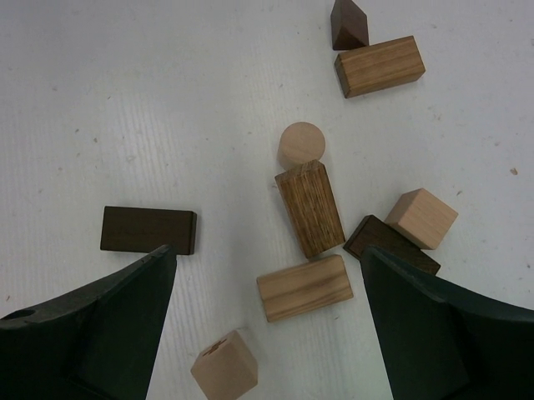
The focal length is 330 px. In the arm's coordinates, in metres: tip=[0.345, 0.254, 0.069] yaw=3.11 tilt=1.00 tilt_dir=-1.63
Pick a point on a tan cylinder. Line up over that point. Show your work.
Tan cylinder: at (300, 144)
Where the gripper would land: (265, 245)
Offset right in the picture ≈ 0.022 m
Offset up in the picture ≈ 0.065 m
Picture right, in the arm's axes = (cos(yaw), sin(yaw)) = (cos(3.11), sin(3.11)) = (-1.000, 0.032)
Picture up, in the arm's axes = (-sin(yaw), cos(yaw)) = (-0.032, -1.000)
Move = offset right * picture right + offset up * picture up = 0.022 * (-1.000, 0.032) + 0.065 * (-0.032, -1.000) = (-0.024, -0.064) m
Goal = tip + move = (0.345, 0.254) + (-0.024, -0.064) = (0.321, 0.190) m
Length of the move = sqrt((-0.024)^2 + (-0.064)^2) = 0.068 m
Already lined up (within 0.02 m)? 0.068 >= 0.02, so no
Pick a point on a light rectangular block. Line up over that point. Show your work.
Light rectangular block: at (304, 287)
Where the gripper would land: (265, 245)
Offset right in the picture ≈ 0.026 m
Offset up in the picture ≈ -0.027 m
Picture right, in the arm's axes = (cos(yaw), sin(yaw)) = (cos(3.11), sin(3.11)) = (-1.000, 0.032)
Picture up, in the arm's axes = (-sin(yaw), cos(yaw)) = (-0.032, -1.000)
Move = offset right * picture right + offset up * picture up = 0.026 * (-1.000, 0.032) + (-0.027) * (-0.032, -1.000) = (-0.025, 0.028) m
Goal = tip + move = (0.345, 0.254) + (-0.025, 0.028) = (0.320, 0.282) m
Length of the move = sqrt((-0.025)^2 + 0.028^2) = 0.038 m
Already lined up (within 0.02 m)? 0.038 >= 0.02, so no
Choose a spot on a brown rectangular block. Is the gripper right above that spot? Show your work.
Brown rectangular block: at (309, 207)
Where the gripper would land: (265, 245)
Offset right in the picture ≈ 0.027 m
Offset up in the picture ≈ 0.023 m
Picture right, in the arm's axes = (cos(yaw), sin(yaw)) = (cos(3.11), sin(3.11)) = (-1.000, 0.032)
Picture up, in the arm's axes = (-sin(yaw), cos(yaw)) = (-0.032, -1.000)
Move = offset right * picture right + offset up * picture up = 0.027 * (-1.000, 0.032) + 0.023 * (-0.032, -1.000) = (-0.028, -0.022) m
Goal = tip + move = (0.345, 0.254) + (-0.028, -0.022) = (0.317, 0.232) m
Length of the move = sqrt((-0.028)^2 + (-0.022)^2) = 0.036 m
Lined up (within 0.02 m)? 0.036 >= 0.02, so no
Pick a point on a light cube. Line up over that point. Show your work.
Light cube: at (224, 363)
Where the gripper would land: (265, 245)
Offset right in the picture ≈ -0.024 m
Offset up in the picture ≈ -0.071 m
Picture right, in the arm's axes = (cos(yaw), sin(yaw)) = (cos(3.11), sin(3.11)) = (-1.000, 0.032)
Picture up, in the arm's axes = (-sin(yaw), cos(yaw)) = (-0.032, -1.000)
Move = offset right * picture right + offset up * picture up = -0.024 * (-1.000, 0.032) + (-0.071) * (-0.032, -1.000) = (0.026, 0.070) m
Goal = tip + move = (0.345, 0.254) + (0.026, 0.070) = (0.371, 0.324) m
Length of the move = sqrt(0.026^2 + 0.070^2) = 0.075 m
Already lined up (within 0.02 m)? 0.075 >= 0.02, so no
